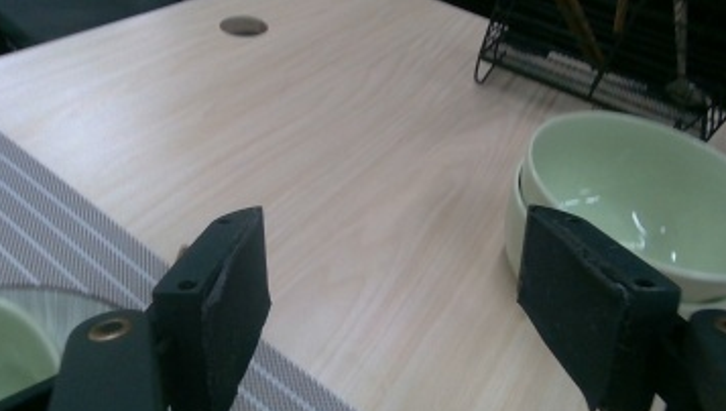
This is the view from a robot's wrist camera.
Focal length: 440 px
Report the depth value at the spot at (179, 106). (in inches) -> approximately 13.8 inches
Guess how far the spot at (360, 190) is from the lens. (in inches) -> approximately 12.3 inches
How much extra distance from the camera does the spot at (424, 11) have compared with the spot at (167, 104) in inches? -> approximately 8.2 inches
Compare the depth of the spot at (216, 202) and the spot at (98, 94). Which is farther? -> the spot at (98, 94)
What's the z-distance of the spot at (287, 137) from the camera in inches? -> approximately 13.5 inches
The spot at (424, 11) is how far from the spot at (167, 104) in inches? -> approximately 13.9 inches
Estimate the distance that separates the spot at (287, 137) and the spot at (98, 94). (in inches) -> approximately 6.2 inches
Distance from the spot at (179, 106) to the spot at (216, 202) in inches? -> approximately 4.5 inches
